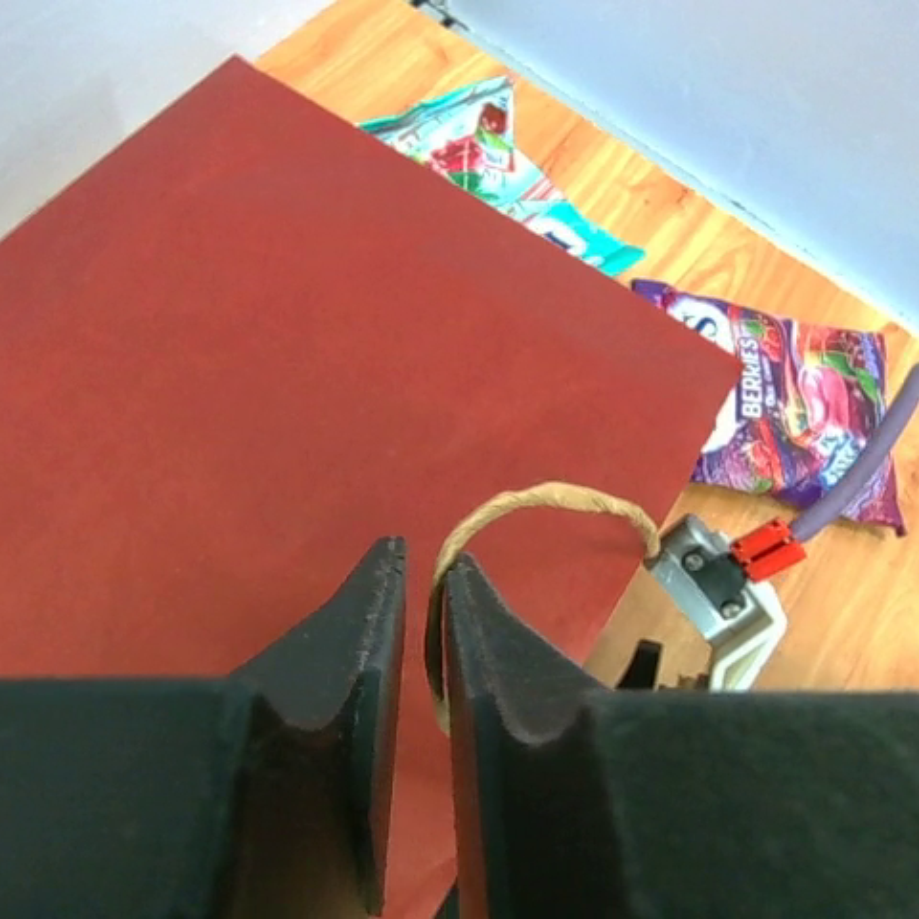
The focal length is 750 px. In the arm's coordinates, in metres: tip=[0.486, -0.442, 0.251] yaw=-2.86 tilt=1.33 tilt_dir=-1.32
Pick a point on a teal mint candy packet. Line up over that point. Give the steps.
Teal mint candy packet: at (458, 133)
Spot straight below the gripper: (389, 645)
Offset right in the image ≈ 0.033 m
Offset up in the image ≈ 0.328 m
Image right, in the arm's axes = (cos(yaw), sin(yaw)) = (cos(-2.86), sin(-2.86)) = (-0.961, -0.278)
Image up, in the arm's axes = (-sin(yaw), cos(yaw)) = (0.278, -0.961)
Move = offset right × image right + offset up × image up = 0.033 × (-0.961, -0.278) + 0.328 × (0.278, -0.961) = (0.059, -0.324) m
Target = tip + move = (0.486, -0.442) + (0.059, -0.324) = (0.545, -0.766) m
Length of the move = √(0.059² + (-0.324)²) = 0.329 m
Lined up to begin with (within 0.02 m)? 0.329 ≥ 0.02, so no
